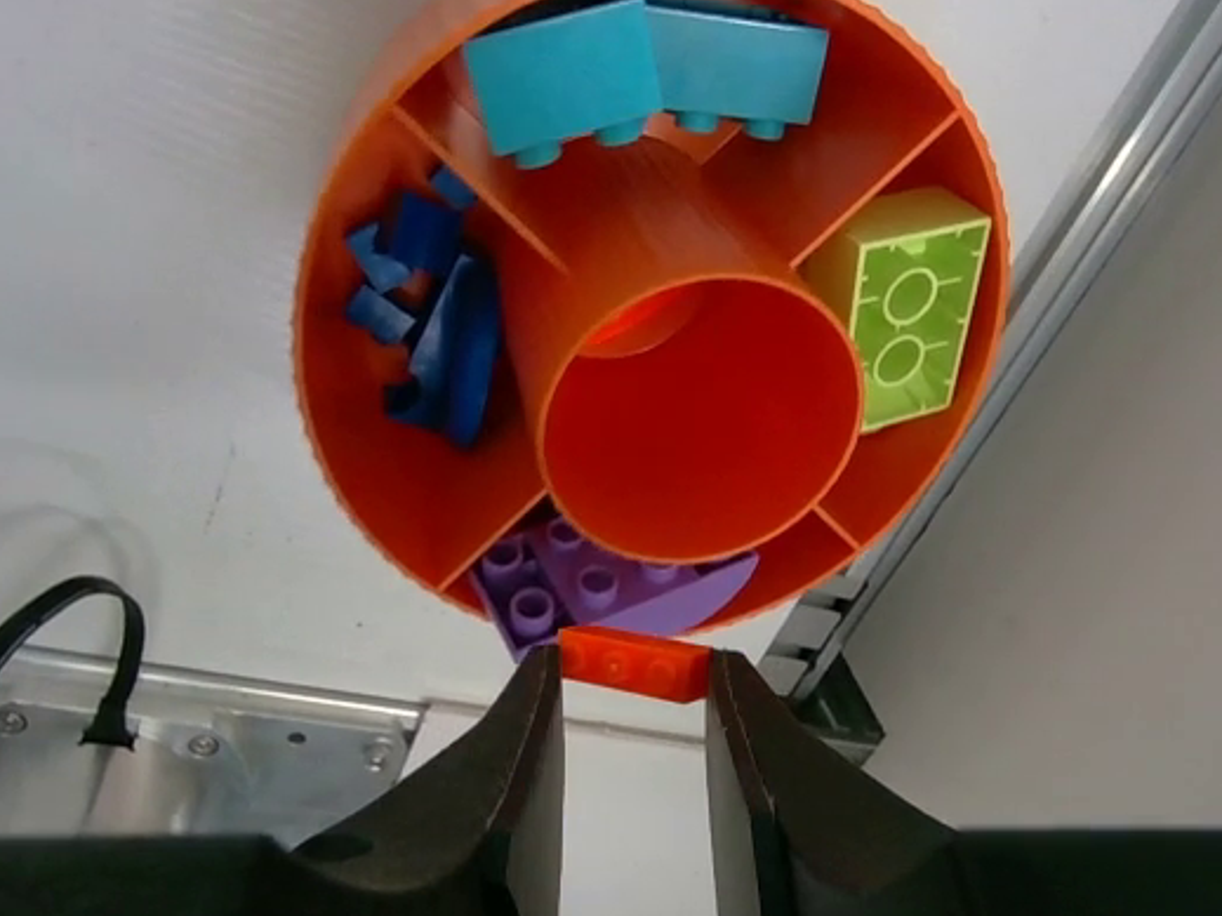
If the wrist camera were rolled a full turn about its viewing axis before the shot, which side of the blue lego at 561,76 would the yellow-green lego at 898,276 appear on, left or right? Answer: right
Pick the item nearer the photo's left edge: the blue lego at 561,76 or the yellow-green lego at 898,276? Answer: the blue lego
Scanning this photo from top to bottom, which do you reach first, the yellow-green lego at 898,276 or the blue lego at 561,76? Answer: the blue lego
